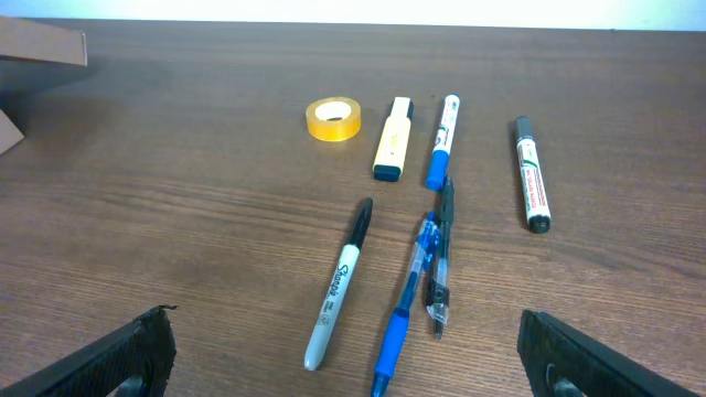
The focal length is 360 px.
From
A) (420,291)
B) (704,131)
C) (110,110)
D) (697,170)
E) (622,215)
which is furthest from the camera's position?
(110,110)

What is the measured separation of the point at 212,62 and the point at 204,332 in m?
0.400

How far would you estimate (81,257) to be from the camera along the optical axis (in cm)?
27.8

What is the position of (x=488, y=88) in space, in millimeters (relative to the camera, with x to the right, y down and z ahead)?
(162, -127, 418)

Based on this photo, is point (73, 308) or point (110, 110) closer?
point (73, 308)

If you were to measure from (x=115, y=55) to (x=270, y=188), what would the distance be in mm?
409

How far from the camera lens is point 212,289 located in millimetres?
253

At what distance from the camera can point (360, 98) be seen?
0.415 metres

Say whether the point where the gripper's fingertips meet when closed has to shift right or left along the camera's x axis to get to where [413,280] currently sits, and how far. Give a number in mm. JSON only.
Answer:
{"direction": "right", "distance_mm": 43}

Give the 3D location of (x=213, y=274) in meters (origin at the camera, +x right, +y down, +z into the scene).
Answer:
(-0.100, 0.056, 0.262)

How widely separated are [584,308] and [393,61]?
0.365 m

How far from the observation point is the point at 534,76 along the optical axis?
43.0 centimetres

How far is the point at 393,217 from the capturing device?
0.953ft

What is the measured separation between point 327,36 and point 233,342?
0.460 metres

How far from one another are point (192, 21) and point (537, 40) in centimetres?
55.6

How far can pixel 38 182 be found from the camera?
0.342m

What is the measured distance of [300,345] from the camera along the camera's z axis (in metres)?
0.223

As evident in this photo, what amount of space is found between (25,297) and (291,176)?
0.215 metres

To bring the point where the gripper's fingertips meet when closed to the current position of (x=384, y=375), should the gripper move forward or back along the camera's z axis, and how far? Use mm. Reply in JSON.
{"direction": "forward", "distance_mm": 105}

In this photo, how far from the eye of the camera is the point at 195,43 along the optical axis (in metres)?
0.549

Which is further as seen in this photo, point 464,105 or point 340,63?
point 340,63

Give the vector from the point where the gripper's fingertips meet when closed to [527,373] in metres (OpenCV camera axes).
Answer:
(0.046, 0.011, -0.003)

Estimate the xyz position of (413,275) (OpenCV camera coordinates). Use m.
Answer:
(0.043, 0.053, 0.246)

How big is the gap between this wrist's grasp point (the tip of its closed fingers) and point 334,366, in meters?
0.136

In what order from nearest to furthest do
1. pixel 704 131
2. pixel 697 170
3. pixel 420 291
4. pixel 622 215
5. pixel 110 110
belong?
pixel 420 291, pixel 622 215, pixel 697 170, pixel 704 131, pixel 110 110

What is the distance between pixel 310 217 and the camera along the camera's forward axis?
11.61 inches
